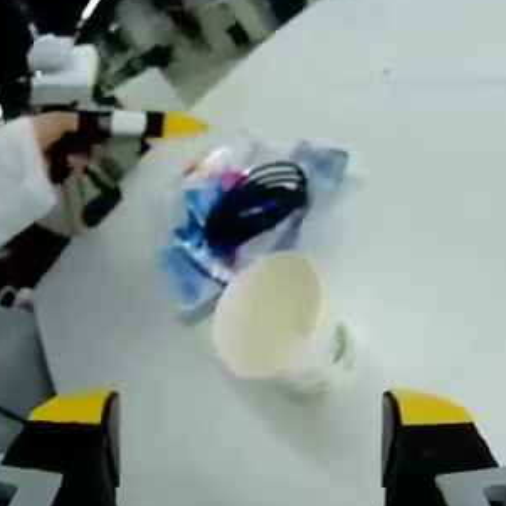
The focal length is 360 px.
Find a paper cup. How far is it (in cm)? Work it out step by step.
Pixel: (279, 333)
Edges: (222, 361), (331, 304)
Span in the image = √((331 - 222)² + (361 - 304)²) = 123 px
True span ≈ 6.1 cm
Distance from the camera = focal length × true span / span in the image = 360 × 6.1 / 123 = 17.9 cm
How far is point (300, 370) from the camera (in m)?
0.163
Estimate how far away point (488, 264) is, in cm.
19.6
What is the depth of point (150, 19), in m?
4.203
